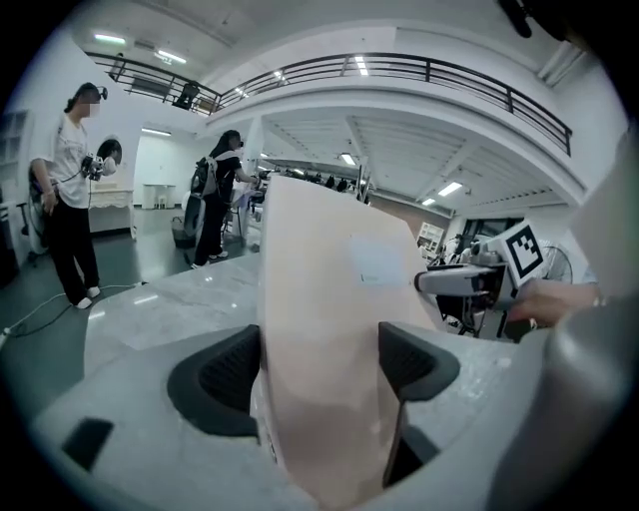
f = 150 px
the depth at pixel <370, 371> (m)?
0.073 metres

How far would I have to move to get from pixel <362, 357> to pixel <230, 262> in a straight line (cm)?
48.8 centimetres

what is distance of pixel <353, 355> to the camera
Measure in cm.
7.4 centimetres

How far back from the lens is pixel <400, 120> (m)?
1.453 metres

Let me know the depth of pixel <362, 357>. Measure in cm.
7.5 centimetres

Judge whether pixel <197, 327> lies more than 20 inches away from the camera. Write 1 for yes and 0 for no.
0

